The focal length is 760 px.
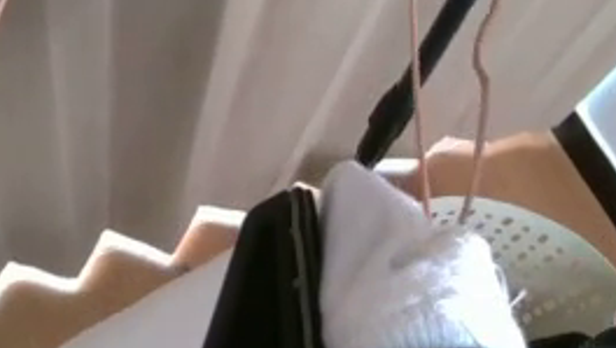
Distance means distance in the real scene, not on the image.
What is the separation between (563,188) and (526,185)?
3.82 inches

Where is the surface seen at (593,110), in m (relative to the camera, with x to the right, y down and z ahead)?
(0.648, -0.140, 1.808)

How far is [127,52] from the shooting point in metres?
0.944

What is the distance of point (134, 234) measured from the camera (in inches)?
53.90

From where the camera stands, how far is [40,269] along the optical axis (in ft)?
4.270

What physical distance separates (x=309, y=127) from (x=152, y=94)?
30.9 centimetres

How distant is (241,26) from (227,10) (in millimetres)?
105

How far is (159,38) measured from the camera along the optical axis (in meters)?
0.930

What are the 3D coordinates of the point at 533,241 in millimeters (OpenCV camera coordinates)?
(395, 122, 1374)

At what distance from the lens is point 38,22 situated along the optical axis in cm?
77.7

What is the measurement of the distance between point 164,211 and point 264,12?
0.402 m

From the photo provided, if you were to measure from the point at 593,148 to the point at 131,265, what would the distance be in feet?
3.589

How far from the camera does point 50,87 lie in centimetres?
86.3

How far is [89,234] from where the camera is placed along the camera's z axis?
49.86 inches

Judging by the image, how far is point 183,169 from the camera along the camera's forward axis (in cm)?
116.3

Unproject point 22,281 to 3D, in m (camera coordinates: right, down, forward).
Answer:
(-0.527, 0.196, 1.361)

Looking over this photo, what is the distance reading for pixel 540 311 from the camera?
143.4 cm

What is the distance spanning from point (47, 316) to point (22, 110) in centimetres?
56.1
